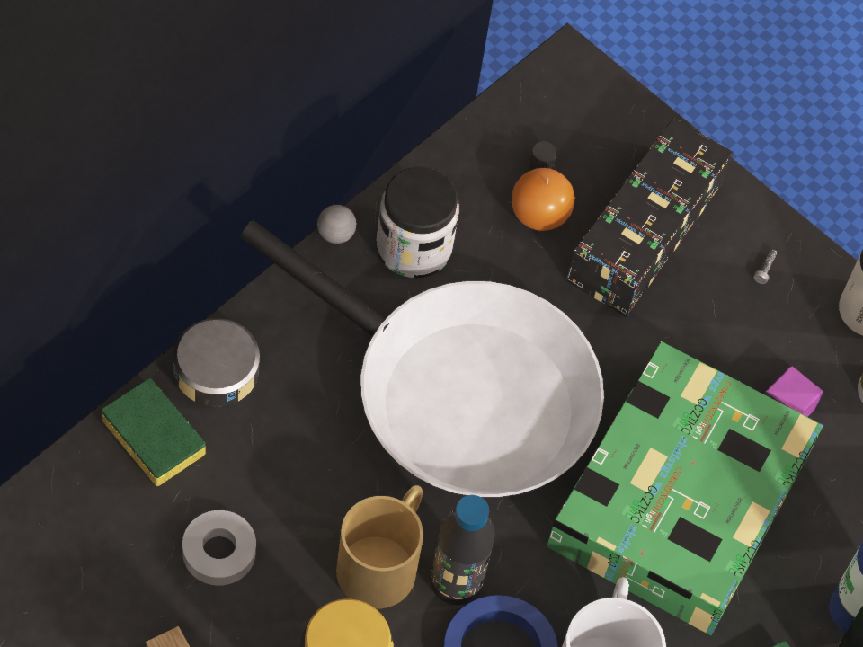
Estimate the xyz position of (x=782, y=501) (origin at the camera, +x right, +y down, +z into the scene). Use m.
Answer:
(0.340, 0.173, 2.378)

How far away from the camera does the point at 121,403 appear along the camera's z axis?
2392mm

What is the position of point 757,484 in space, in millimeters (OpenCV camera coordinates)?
(314, 155, 2364)

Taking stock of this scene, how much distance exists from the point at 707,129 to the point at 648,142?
2.967 ft

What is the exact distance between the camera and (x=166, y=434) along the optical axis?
2380mm

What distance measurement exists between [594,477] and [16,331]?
59.1cm

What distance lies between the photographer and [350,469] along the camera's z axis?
7.892 ft

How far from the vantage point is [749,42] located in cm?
359.3

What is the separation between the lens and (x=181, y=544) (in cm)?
235.2

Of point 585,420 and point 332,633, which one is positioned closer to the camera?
point 332,633

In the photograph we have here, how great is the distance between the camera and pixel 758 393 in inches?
95.01

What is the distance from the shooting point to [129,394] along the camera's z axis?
7.867ft

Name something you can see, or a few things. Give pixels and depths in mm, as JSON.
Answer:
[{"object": "jar", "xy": [417, 222], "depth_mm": 2433}, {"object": "sponge", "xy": [153, 431], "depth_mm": 2380}]

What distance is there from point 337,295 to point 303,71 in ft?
0.838

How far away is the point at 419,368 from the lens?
2.462 m

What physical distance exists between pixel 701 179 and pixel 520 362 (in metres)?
0.271

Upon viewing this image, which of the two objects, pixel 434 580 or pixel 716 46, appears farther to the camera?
pixel 716 46

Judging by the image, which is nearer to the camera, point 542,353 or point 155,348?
point 542,353
